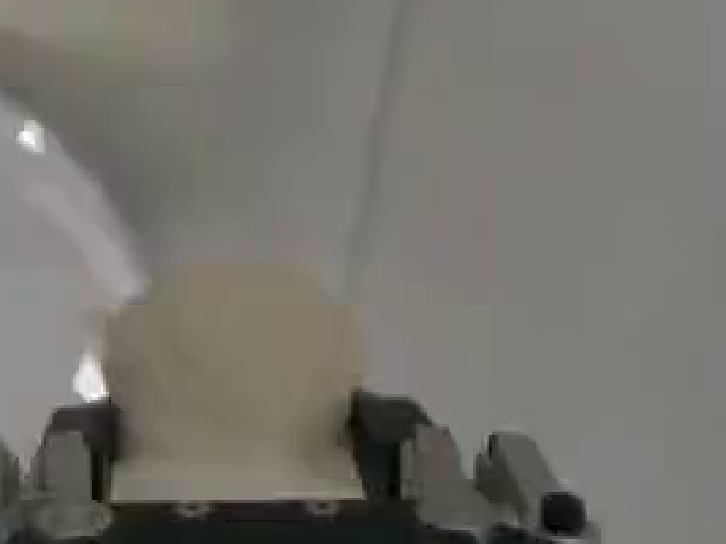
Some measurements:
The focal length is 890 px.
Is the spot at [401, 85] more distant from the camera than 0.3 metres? yes
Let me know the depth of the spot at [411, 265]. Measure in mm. approx. 574 millimetres
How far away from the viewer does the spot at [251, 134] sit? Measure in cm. approx. 49.8 centimetres
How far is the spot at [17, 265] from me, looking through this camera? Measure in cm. approx. 41.8 centimetres
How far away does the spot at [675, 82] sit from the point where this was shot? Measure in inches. approx. 27.6 inches
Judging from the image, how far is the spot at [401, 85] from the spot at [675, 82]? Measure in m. approx. 0.252 metres
